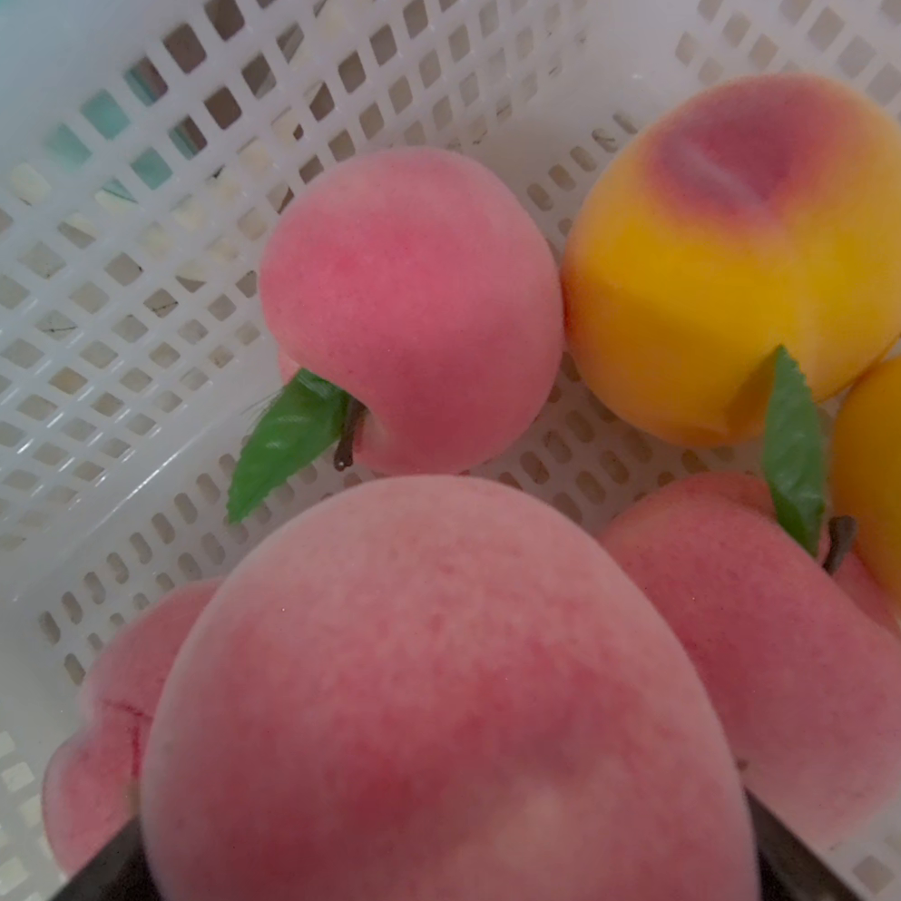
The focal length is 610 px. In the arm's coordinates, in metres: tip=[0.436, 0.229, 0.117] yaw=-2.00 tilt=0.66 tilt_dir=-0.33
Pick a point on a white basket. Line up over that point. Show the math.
White basket: pixel (31, 352)
Spot straight below the gripper: (448, 816)
Gap right in the picture ~ -0.109 m
Gap up in the picture ~ 0.087 m
Picture right, in the arm's axes = (cos(yaw), sin(yaw)) = (cos(-2.00), sin(-2.00)) = (-0.416, -0.909)
Picture up, in the arm's axes = (-sin(yaw), cos(yaw)) = (0.909, -0.416)
Move = gap right * picture right + gap up * picture up = -0.109 * (-0.416, -0.909) + 0.087 * (0.909, -0.416) = (0.124, 0.063) m
Target = tip + move = (0.436, 0.229) + (0.124, 0.063) = (0.560, 0.292) m
Length of the move = sqrt(0.124**2 + 0.063**2) = 0.139 m
Lined up before moving (within 0.02 m)? 0.139 >= 0.02, so no
